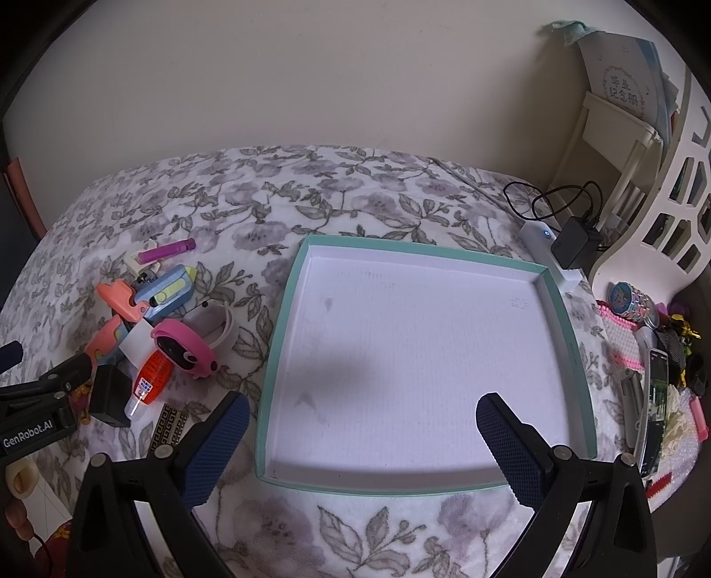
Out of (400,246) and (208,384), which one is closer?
(208,384)

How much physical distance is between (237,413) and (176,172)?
595 millimetres

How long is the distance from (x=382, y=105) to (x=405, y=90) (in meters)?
0.056

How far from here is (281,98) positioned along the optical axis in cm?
41.1

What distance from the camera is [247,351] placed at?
0.767ft

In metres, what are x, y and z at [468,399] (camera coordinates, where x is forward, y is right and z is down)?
(0.218, 0.094, 0.075)

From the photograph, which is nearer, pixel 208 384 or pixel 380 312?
pixel 208 384

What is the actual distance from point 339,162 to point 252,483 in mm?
480

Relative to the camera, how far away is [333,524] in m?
0.158

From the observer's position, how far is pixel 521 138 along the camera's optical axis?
428 mm

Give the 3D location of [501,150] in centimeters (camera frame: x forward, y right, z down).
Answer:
(46.2, 30.9, -35.5)

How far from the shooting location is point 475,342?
0.818 ft

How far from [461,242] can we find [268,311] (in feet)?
0.818

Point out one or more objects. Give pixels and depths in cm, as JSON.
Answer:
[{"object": "teal-rimmed white tray", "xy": [562, 307], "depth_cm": 25.0}]

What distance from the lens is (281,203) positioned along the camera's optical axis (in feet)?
1.157

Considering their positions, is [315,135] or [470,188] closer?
[470,188]

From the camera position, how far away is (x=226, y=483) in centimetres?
16.7

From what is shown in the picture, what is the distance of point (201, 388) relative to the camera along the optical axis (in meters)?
0.209
